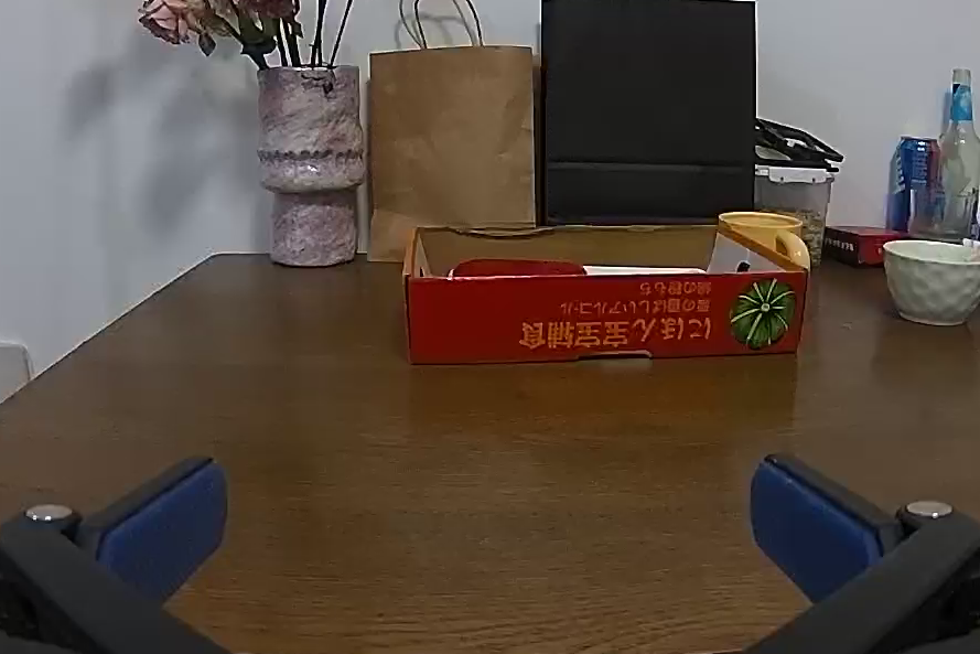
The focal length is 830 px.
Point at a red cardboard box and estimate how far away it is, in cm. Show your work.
Location: (461, 317)
Opposite edges: (406, 295), (806, 292)
Span in pixels = √((806 - 406)² + (295 - 292)²) = 400 px
Physical span ≈ 32.7 cm
Depth = focal length · physical span / span in pixels = 830 · 32.7 / 400 = 67.9 cm
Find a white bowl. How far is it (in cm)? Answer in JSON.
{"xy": [938, 282], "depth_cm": 70.8}
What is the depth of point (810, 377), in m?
0.608
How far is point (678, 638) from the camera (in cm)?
31.1
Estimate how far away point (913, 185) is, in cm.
101.8
